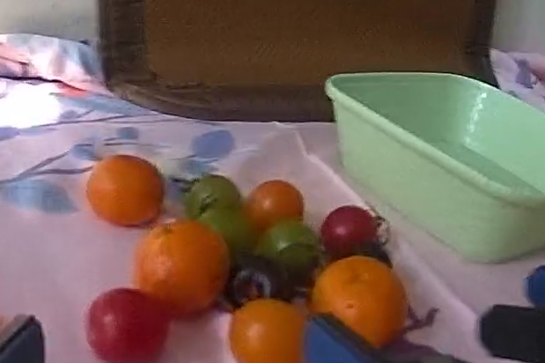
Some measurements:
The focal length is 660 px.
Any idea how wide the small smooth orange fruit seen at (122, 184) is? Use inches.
1.5 inches
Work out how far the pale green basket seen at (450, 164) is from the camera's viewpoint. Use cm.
31.1 centimetres
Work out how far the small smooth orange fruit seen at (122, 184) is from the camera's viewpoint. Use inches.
12.0 inches
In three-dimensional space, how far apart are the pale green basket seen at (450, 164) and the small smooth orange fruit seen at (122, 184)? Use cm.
16.2 centimetres
